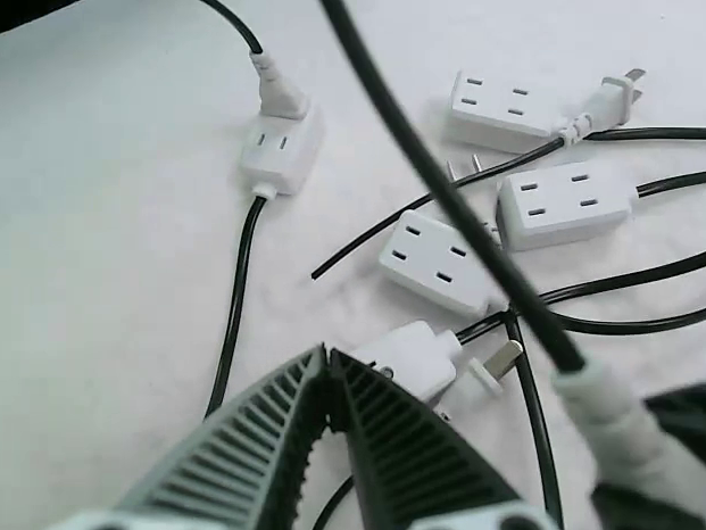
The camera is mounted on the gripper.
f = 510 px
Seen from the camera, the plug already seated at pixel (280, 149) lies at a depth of 25.8 cm.
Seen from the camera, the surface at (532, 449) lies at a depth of 19.6 cm.
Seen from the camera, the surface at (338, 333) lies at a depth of 22.7 cm.
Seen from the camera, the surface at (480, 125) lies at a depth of 24.8 cm.
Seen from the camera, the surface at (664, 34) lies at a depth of 26.7 cm.
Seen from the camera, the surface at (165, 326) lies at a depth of 24.1 cm.
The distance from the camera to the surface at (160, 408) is 22.5 cm.
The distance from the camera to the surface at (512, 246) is 23.0 cm.
